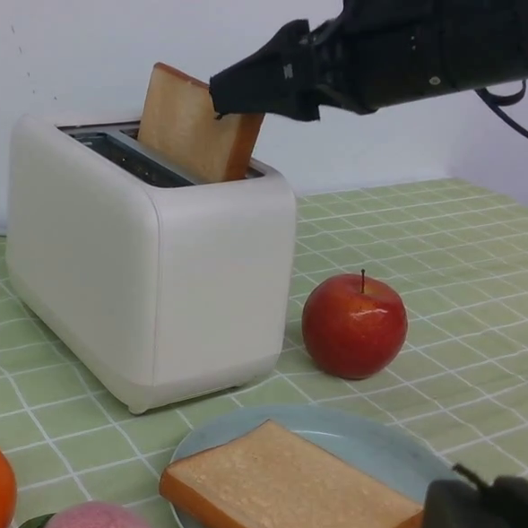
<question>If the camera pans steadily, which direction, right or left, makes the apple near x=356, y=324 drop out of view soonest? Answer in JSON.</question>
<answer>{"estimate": "left"}</answer>
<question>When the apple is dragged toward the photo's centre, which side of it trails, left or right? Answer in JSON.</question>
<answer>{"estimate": "right"}</answer>
